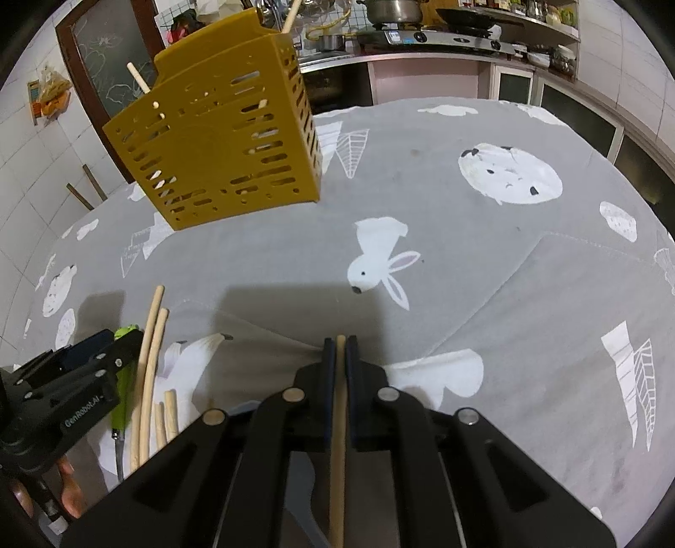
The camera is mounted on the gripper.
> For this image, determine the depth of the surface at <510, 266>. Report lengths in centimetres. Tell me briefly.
In this image, the depth of the surface at <510, 266> is roughly 13.1 centimetres.
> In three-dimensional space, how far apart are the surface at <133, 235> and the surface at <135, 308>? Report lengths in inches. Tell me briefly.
A string stretched from the surface at <133, 235> to the surface at <135, 308> would measure 4.6 inches.
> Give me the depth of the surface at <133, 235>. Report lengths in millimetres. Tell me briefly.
In this image, the depth of the surface at <133, 235> is roughly 225 millimetres.
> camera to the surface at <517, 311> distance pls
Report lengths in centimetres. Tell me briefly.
In camera coordinates, the surface at <517, 311> has a depth of 11.5 centimetres.
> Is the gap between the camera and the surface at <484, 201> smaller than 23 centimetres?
Yes
